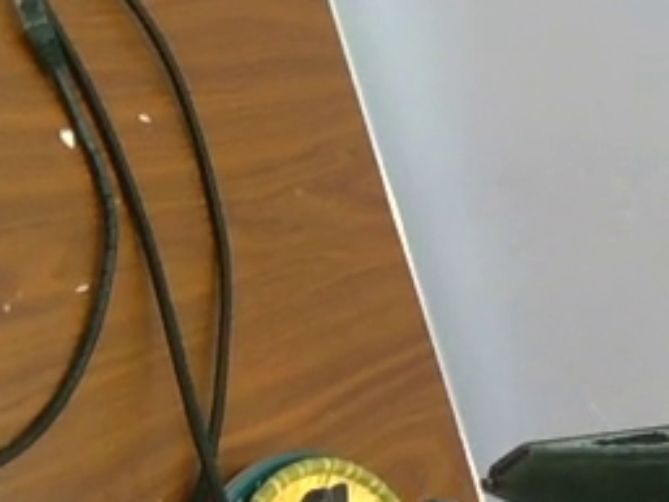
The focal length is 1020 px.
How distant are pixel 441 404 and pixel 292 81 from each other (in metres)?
0.249

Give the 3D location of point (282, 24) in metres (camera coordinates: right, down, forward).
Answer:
(-0.033, -0.149, 0.699)

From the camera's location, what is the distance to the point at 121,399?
50.3 cm

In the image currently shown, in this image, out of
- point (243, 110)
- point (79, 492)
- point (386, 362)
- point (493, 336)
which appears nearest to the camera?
point (79, 492)

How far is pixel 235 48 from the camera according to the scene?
0.651 meters

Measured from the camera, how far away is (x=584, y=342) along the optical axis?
73.8 centimetres

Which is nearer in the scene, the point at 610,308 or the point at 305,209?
the point at 305,209

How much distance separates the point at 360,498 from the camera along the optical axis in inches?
22.49

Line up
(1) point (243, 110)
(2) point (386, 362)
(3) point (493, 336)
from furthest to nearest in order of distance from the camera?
(3) point (493, 336) → (2) point (386, 362) → (1) point (243, 110)

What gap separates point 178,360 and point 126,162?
0.106 m

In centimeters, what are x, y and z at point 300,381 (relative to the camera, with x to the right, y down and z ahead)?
(-2.0, 7.9, 61.4)

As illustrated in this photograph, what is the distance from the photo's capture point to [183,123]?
0.592 metres

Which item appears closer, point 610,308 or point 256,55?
point 256,55

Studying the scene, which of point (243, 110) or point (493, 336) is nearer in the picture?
point (243, 110)

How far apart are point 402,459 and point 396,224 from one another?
0.175 m

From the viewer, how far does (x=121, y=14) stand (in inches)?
22.77

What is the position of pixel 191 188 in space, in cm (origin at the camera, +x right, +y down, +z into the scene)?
(-7.9, -3.4, 58.3)

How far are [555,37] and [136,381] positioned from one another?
15.52 inches

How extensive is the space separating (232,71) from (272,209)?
88mm

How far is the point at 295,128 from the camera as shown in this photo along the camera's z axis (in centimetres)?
67.8

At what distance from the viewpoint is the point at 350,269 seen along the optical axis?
68.5cm

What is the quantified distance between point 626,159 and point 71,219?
1.265ft

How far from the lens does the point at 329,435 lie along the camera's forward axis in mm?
620
